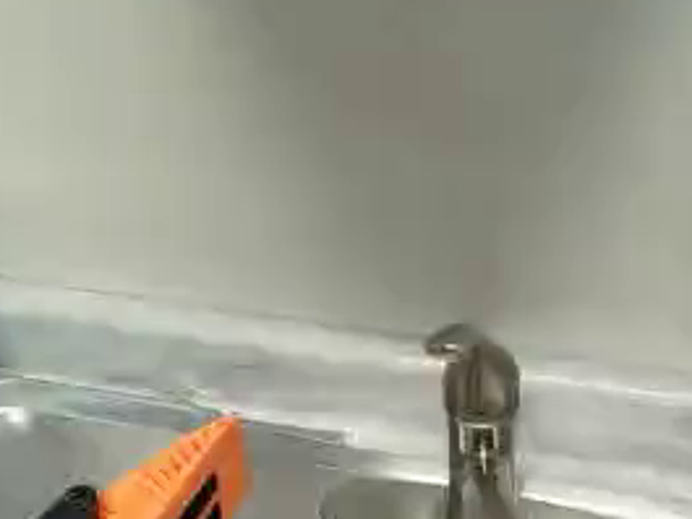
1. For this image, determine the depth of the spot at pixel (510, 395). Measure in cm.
~36.0 centimeters.
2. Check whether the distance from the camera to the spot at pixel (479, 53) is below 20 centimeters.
No.
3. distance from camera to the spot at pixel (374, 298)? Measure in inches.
~20.2 inches.
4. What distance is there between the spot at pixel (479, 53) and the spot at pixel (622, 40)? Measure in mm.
~81 millimeters.
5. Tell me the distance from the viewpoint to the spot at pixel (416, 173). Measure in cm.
~42.5 centimeters.
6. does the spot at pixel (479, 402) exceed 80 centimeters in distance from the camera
No.
